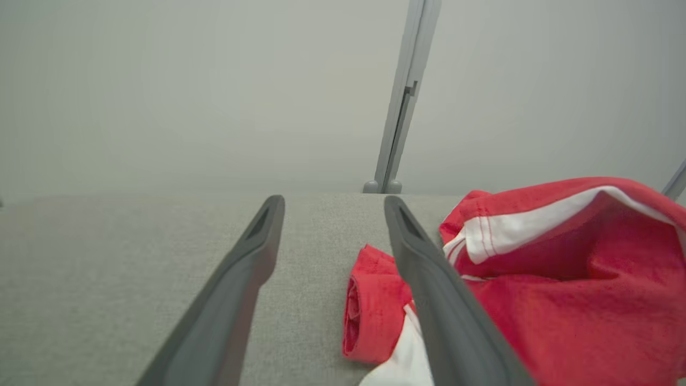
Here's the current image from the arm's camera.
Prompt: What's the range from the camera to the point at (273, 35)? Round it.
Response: Its depth is about 51 centimeters.

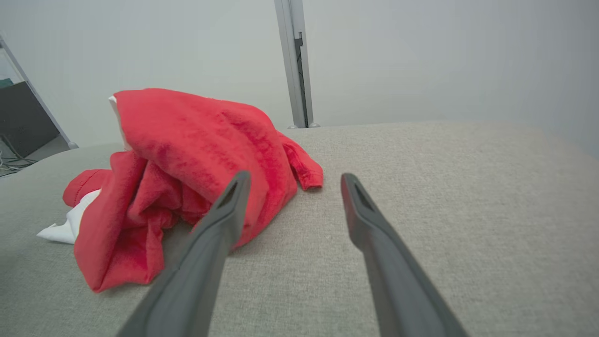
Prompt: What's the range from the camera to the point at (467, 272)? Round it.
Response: Its depth is about 17 centimeters.

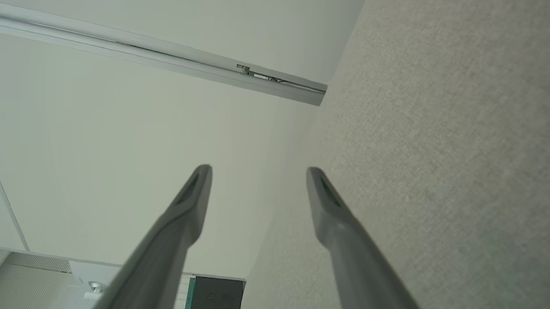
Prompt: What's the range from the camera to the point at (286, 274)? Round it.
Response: Its depth is about 37 centimeters.

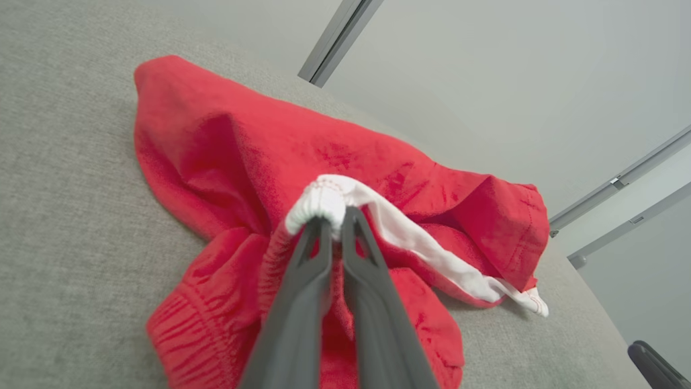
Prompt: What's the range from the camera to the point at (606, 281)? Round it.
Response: Its depth is about 107 centimeters.

